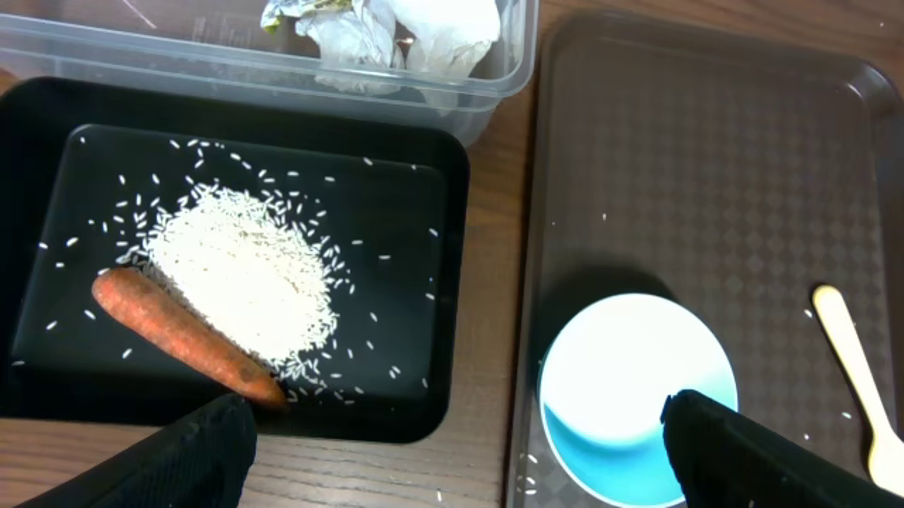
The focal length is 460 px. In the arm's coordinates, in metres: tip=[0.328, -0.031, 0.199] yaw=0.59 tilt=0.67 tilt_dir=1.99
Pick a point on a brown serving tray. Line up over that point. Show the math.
Brown serving tray: at (716, 202)
Spot straight below the gripper: (409, 371)
Offset right in the picture: about 0.226 m
Offset up in the picture: about 0.123 m
Picture right, in the arm's axes = (cos(yaw), sin(yaw)) = (cos(0.59), sin(0.59)) = (0.831, 0.556)
Picture up, in the arm's axes = (-sin(yaw), cos(yaw)) = (-0.556, 0.831)
Move = offset right * picture right + offset up * picture up = 0.226 * (0.831, 0.556) + 0.123 * (-0.556, 0.831) = (0.119, 0.228) m
Goal = tip + move = (0.328, -0.031) + (0.119, 0.228) = (0.447, 0.197) m
Distance to move = sqrt(0.119^2 + 0.228^2) = 0.257 m
Already lined up (within 0.02 m)? 0.257 >= 0.02, so no
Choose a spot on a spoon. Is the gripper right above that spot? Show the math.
Spoon: at (834, 319)
Spot straight below the gripper: (409, 371)
Offset right in the picture: about 0.304 m
Offset up in the picture: about 0.037 m
Picture right, in the arm's axes = (cos(yaw), sin(yaw)) = (cos(0.59), sin(0.59)) = (0.831, 0.556)
Picture up, in the arm's axes = (-sin(yaw), cos(yaw)) = (-0.556, 0.831)
Move = offset right * picture right + offset up * picture up = 0.304 * (0.831, 0.556) + 0.037 * (-0.556, 0.831) = (0.232, 0.200) m
Goal = tip + move = (0.328, -0.031) + (0.232, 0.200) = (0.560, 0.169) m
Distance to move = sqrt(0.232^2 + 0.200^2) = 0.306 m
Lined up (within 0.02 m)? 0.306 >= 0.02, so no
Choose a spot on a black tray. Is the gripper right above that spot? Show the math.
Black tray: at (89, 133)
Spot straight below the gripper: (409, 371)
Offset right in the picture: about -0.213 m
Offset up in the picture: about 0.149 m
Picture right, in the arm's axes = (cos(yaw), sin(yaw)) = (cos(0.59), sin(0.59)) = (0.831, 0.556)
Picture up, in the arm's axes = (-sin(yaw), cos(yaw)) = (-0.556, 0.831)
Move = offset right * picture right + offset up * picture up = -0.213 * (0.831, 0.556) + 0.149 * (-0.556, 0.831) = (-0.260, 0.005) m
Goal = tip + move = (0.328, -0.031) + (-0.260, 0.005) = (0.068, -0.026) m
Distance to move = sqrt((-0.260)^2 + 0.005^2) = 0.260 m
Lined up (within 0.02 m)? 0.260 >= 0.02, so no
